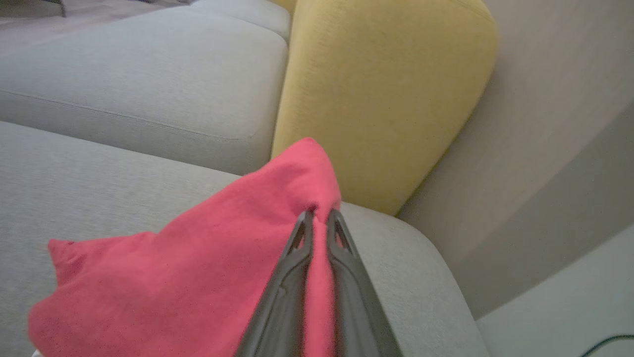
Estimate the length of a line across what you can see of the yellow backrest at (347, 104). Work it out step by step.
True size ≈ 32.4 cm
Endpoints: (280, 102), (472, 108)
Size in the image = √((472 − 280)² + (108 − 102)²) = 192 px
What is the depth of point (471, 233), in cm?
39.7
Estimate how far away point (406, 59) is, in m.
0.333
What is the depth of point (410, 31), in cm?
31.6
